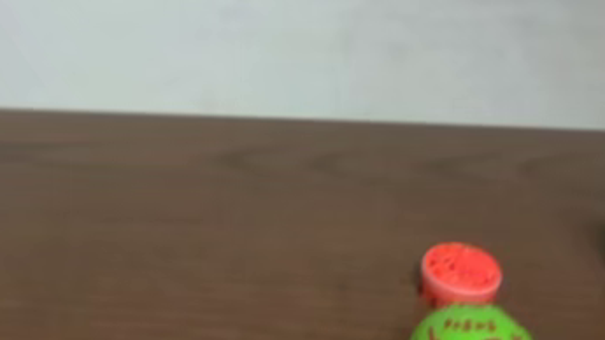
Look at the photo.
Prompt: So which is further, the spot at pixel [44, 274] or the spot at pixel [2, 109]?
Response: spot at pixel [2, 109]

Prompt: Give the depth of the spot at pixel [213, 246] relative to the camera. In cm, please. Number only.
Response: 41.9

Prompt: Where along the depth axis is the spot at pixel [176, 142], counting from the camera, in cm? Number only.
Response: 56.4

